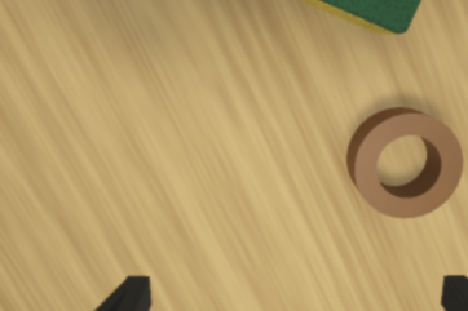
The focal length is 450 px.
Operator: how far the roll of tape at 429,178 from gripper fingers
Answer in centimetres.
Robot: 14.0 centimeters.
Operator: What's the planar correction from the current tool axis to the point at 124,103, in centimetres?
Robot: Left by 7.7 centimeters / up by 2.2 centimeters.
